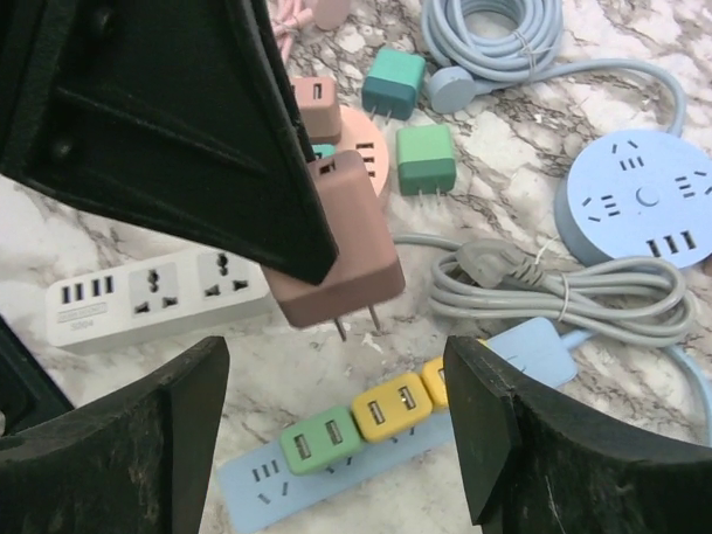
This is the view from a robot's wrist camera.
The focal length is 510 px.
Sliding the blue power strip seen at (268,493) over to the yellow plug seen at (392,406) would move it in the image in this vertical direction: up.
Which way the blue power strip seen at (268,493) moves to reach the yellow plug seen at (392,406), left or right in the image: right.
